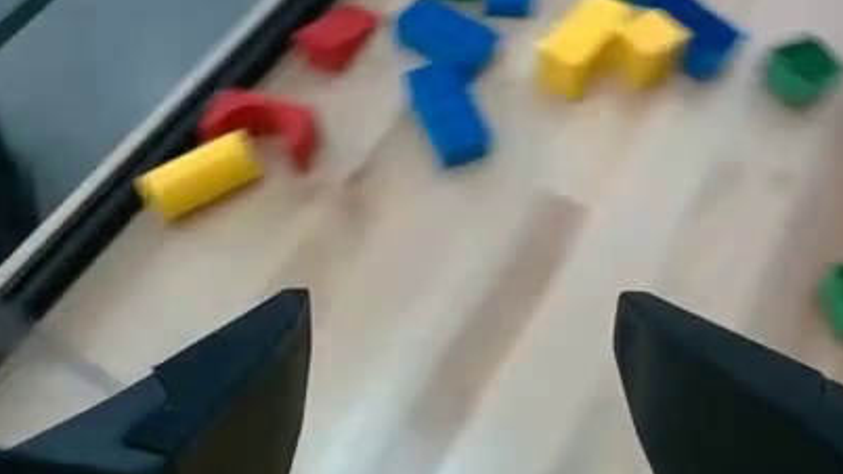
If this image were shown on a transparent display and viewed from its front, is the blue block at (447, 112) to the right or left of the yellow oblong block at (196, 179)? right
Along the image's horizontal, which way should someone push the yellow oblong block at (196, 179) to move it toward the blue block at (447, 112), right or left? right
